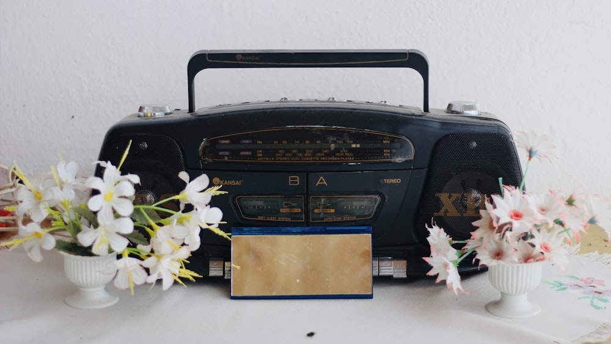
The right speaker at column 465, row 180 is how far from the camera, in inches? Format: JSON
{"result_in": 43.4}
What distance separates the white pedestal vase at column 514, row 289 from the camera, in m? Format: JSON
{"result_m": 1.025}
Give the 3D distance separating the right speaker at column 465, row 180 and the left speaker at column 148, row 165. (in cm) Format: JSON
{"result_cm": 34.2}
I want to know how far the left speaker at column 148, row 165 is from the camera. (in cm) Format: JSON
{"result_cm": 109.6}
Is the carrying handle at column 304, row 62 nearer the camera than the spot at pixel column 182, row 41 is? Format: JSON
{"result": true}
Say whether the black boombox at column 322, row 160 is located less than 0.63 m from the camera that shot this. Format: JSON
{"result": false}
